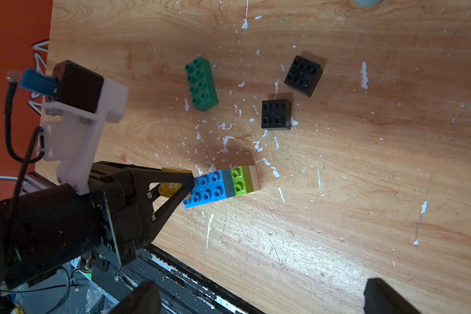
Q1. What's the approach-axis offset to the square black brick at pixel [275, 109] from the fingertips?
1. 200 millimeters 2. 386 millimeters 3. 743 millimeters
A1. 1.

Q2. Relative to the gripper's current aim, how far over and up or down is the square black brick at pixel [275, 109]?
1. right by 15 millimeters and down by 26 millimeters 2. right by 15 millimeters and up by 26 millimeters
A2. 2.

